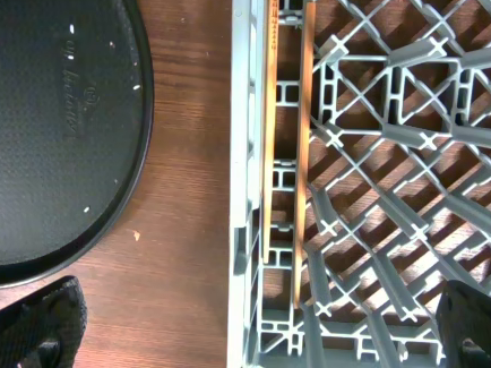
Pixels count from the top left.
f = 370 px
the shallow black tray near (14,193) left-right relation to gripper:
left
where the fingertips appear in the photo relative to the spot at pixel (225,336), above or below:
above
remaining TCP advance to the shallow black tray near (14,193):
21.9 centimetres
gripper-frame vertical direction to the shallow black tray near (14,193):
down
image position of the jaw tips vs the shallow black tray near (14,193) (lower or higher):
lower
